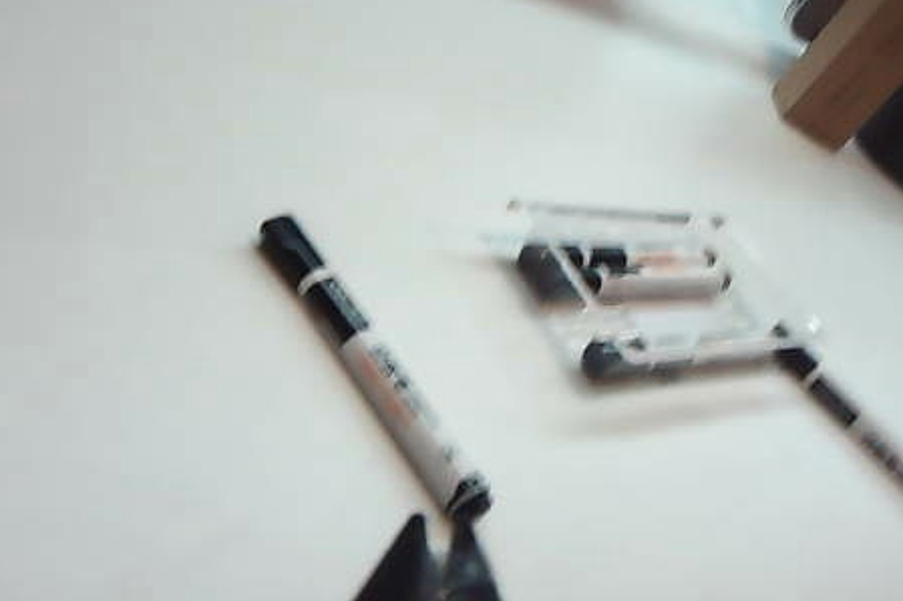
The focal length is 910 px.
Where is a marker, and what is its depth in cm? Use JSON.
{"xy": [455, 485], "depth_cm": 31.3}
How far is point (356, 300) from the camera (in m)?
0.373
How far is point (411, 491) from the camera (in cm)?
31.6
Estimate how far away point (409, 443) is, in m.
0.323
